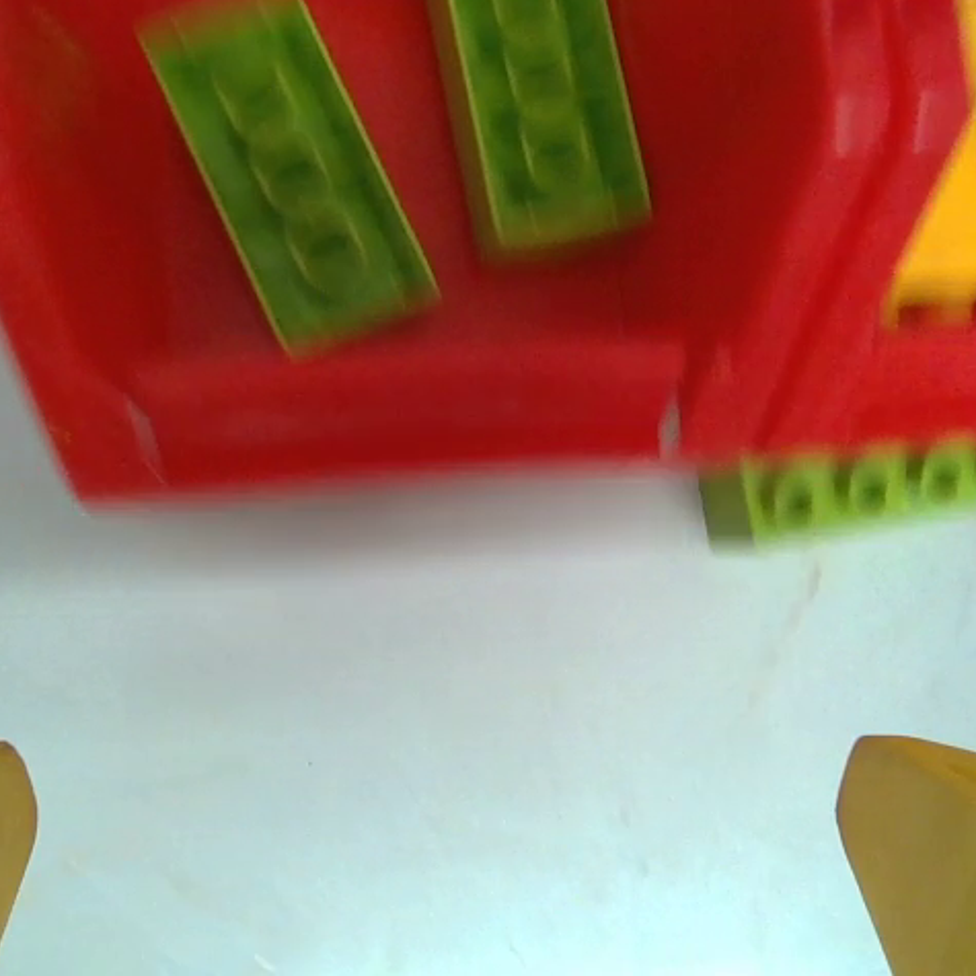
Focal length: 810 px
**Which word wrongly describes where the green brick at pixel column 325, row 241 is relative to the studded lime brick at pixel column 759, row 502, right or left?**
Right.

**Pushing the green brick at pixel column 325, row 241 in a straight line until it touches the studded lime brick at pixel column 759, row 502: which way does the green brick at pixel column 325, row 241 travel in the camera's view, left or right?**
Right.

